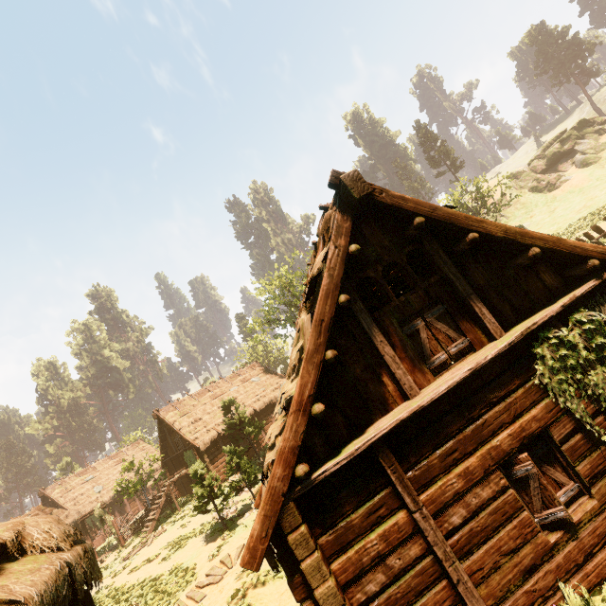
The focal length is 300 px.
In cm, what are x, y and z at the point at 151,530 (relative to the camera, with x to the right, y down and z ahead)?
(-1059, 1587, 2111)

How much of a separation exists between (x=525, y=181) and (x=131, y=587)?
58.5 meters

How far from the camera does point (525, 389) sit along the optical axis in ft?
17.5

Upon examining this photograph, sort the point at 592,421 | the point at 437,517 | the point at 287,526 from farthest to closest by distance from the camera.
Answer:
the point at 592,421 → the point at 437,517 → the point at 287,526

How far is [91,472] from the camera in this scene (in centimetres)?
3691

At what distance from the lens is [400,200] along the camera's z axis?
586 cm

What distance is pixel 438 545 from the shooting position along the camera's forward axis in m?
4.57

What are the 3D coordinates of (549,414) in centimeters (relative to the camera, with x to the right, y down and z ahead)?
(426, 192, 524)

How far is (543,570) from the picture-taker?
4.67 meters

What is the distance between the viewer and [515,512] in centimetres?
484

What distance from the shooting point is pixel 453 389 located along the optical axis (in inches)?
207

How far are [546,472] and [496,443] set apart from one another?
1050 millimetres

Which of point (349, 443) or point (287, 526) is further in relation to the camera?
point (349, 443)

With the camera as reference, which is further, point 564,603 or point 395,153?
point 395,153

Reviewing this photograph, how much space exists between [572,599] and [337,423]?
4116 millimetres

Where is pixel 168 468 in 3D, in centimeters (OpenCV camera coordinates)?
(-1300, 1592, 2920)

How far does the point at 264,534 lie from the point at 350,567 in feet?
4.58

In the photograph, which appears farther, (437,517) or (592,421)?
(592,421)

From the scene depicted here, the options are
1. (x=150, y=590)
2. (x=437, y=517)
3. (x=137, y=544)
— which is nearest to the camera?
(x=437, y=517)

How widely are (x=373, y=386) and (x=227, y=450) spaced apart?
14.7m

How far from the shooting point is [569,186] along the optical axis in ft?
123

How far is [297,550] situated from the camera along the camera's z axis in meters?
4.34

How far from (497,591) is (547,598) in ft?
2.55
